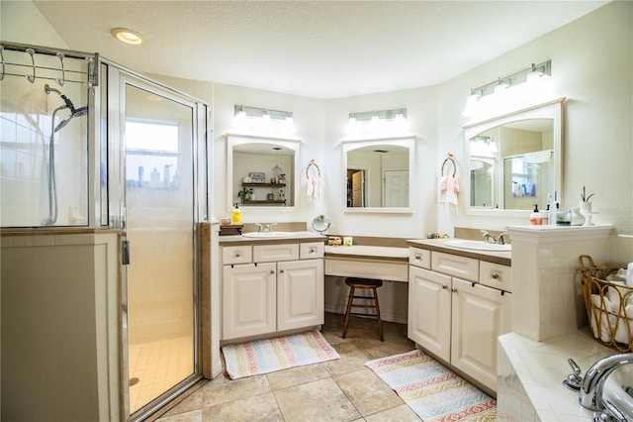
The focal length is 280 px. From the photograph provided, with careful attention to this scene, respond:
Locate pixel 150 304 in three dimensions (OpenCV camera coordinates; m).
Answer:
(-1.06, 0.60, 1.82)

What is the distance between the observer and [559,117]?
5.82 ft

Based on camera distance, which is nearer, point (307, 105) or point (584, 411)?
point (584, 411)

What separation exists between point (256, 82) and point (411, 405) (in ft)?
9.09

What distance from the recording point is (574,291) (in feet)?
4.47

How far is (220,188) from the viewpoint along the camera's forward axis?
2713 millimetres

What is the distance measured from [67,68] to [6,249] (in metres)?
0.90

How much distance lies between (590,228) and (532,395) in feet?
3.24

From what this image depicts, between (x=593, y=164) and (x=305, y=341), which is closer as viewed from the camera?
(x=593, y=164)

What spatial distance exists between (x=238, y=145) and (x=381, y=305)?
2.14m

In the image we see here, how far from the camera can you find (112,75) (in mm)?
1382

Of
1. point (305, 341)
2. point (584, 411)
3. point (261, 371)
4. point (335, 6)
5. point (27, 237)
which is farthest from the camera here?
point (305, 341)

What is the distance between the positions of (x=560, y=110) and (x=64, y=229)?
2760 millimetres

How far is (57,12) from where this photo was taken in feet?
5.51

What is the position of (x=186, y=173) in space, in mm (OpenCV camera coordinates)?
(-883, -252, 1931)

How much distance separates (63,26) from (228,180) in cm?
148

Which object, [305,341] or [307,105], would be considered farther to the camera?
[307,105]

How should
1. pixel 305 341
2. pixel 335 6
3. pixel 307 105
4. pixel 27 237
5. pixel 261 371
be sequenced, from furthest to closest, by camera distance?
pixel 307 105 > pixel 305 341 > pixel 261 371 > pixel 335 6 > pixel 27 237

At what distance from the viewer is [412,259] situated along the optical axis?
7.34ft

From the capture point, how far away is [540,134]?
6.23 feet

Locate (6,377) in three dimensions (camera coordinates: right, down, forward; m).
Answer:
(-1.31, 0.71, 1.21)

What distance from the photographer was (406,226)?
2771 mm

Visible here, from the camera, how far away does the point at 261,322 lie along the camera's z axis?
2.33 metres
